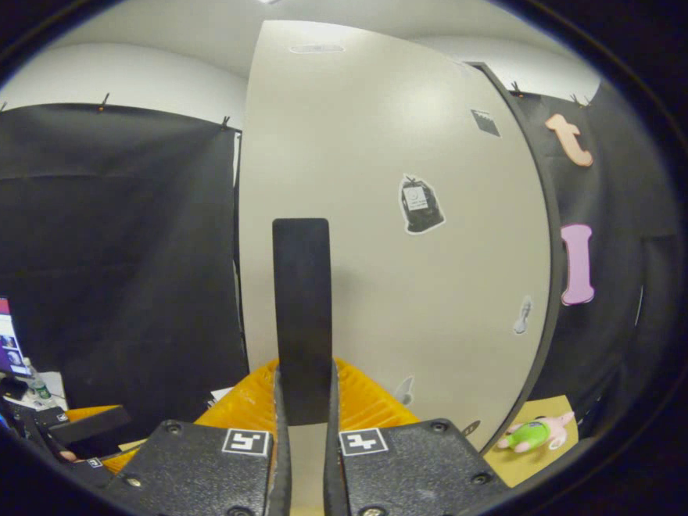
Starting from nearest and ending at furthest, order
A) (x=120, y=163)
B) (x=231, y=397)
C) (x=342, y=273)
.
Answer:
1. (x=231, y=397)
2. (x=342, y=273)
3. (x=120, y=163)

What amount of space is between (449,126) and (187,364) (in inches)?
41.36

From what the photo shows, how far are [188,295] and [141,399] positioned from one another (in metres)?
0.559

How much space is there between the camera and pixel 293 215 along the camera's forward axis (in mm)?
172

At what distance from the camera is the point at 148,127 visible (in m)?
0.661

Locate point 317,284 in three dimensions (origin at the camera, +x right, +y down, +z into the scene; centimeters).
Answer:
(-1.3, 1.4, 11.8)

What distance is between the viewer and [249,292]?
0.520 ft

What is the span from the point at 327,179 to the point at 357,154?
3.2 cm

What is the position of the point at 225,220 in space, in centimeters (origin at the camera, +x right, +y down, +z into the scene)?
(-51.5, -19.1, 100.3)

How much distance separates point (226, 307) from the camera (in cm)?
98.0

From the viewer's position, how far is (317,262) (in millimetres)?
118

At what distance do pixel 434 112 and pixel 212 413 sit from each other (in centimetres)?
26.0

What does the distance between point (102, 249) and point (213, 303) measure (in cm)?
52.3

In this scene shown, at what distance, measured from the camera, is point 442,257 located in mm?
161

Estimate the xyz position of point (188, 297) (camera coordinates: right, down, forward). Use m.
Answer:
(-0.577, 0.167, 0.793)

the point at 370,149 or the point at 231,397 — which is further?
the point at 370,149

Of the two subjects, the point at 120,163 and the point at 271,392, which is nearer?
the point at 271,392

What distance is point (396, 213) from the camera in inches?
6.55

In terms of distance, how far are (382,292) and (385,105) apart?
170mm

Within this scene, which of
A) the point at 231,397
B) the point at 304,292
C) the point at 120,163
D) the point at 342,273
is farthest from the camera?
the point at 120,163

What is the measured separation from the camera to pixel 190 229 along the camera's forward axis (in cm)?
82.8

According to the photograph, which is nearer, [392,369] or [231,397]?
[231,397]

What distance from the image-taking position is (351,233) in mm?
168
